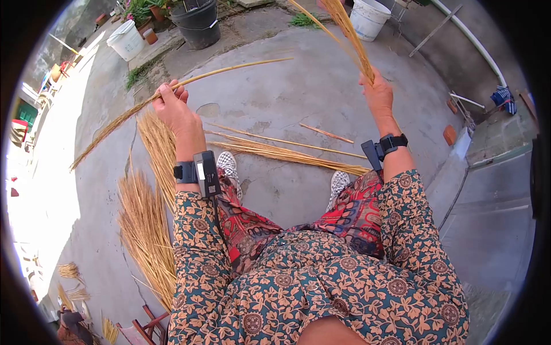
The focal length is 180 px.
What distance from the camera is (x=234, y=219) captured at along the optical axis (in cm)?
37.3

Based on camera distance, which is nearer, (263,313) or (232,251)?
(263,313)

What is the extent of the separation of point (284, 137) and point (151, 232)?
0.789 meters

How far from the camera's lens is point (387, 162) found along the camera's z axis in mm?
308

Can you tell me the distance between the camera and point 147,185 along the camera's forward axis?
30.07 inches

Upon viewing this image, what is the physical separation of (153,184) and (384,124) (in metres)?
0.984

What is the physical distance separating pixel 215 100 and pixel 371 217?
0.903 m

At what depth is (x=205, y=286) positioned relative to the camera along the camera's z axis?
0.207m

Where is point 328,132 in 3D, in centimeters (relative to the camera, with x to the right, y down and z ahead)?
(26.8, -23.4, 83.7)

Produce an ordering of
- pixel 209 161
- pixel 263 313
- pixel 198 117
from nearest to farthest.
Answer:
pixel 263 313 → pixel 209 161 → pixel 198 117

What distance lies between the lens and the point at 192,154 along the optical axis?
0.264 meters

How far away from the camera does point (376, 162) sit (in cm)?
34.2

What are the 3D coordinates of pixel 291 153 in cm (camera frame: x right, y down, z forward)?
(7.2, -11.8, 79.5)

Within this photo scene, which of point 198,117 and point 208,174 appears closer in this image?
point 208,174

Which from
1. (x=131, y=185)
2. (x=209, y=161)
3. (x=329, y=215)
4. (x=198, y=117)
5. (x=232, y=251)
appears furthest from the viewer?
(x=131, y=185)

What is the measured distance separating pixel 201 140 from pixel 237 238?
0.217 metres

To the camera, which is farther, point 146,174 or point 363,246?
point 146,174

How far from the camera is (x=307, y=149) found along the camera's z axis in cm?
81.2

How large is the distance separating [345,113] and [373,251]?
75.4 cm

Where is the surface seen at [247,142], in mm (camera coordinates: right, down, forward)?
(-128, -172, 809)

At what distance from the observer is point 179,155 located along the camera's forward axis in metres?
0.259

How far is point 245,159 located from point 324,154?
375 mm

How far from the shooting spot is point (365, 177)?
1.386ft
